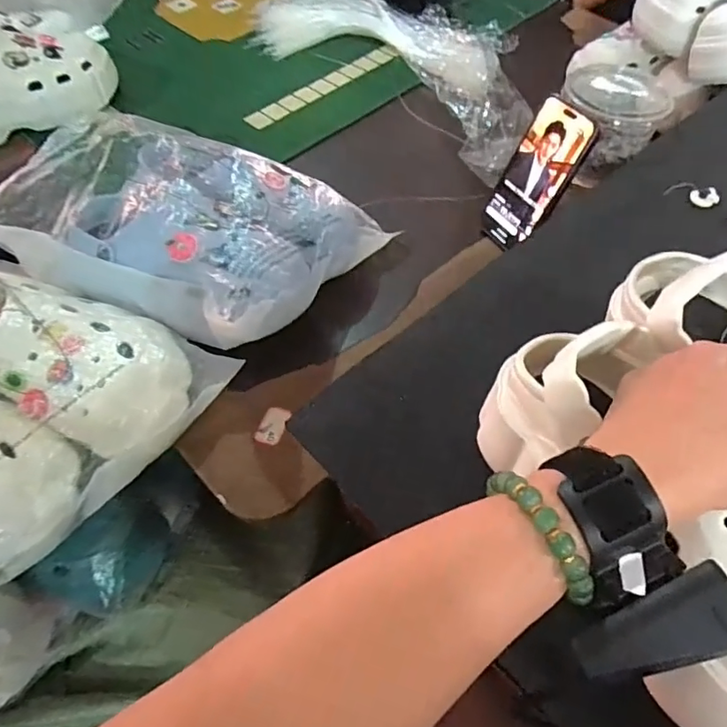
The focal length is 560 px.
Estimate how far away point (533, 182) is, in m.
0.61
